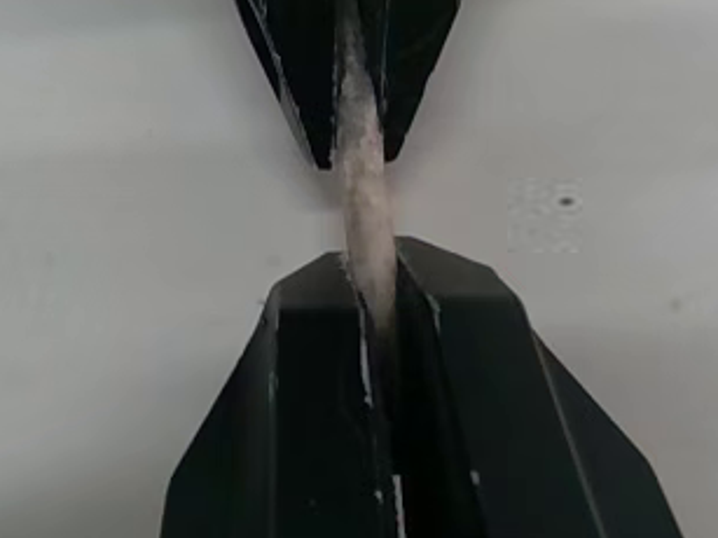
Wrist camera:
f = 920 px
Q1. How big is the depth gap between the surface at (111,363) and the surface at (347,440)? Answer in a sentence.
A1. The camera's distance to the surface at (111,363) is greater than its distance to the surface at (347,440) by 37 millimeters.

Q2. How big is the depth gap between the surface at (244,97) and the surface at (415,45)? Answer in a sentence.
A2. The camera's distance to the surface at (244,97) is greater than its distance to the surface at (415,45) by 20 millimeters.

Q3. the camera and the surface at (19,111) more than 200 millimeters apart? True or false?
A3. false

